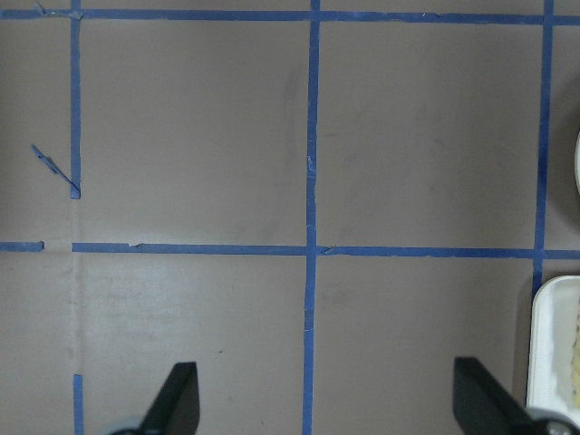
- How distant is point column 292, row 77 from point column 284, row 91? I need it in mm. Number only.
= 16
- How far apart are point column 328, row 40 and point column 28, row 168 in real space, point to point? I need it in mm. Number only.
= 335
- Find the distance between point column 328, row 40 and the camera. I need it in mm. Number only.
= 426
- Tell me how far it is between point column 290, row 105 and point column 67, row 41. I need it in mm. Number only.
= 236
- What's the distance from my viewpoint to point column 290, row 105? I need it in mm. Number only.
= 430
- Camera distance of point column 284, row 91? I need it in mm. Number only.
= 430
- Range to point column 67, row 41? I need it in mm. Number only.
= 426
